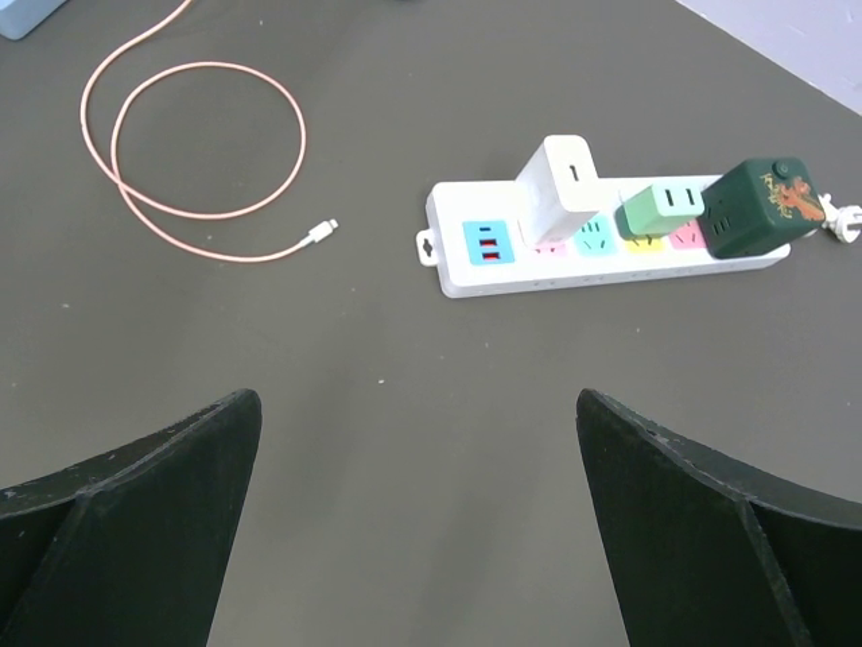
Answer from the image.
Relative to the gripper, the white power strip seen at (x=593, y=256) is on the right.
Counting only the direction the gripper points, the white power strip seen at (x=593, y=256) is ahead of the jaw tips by 20.6 centimeters.
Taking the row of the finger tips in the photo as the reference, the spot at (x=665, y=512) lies below it.
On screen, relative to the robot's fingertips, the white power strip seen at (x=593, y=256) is higher.
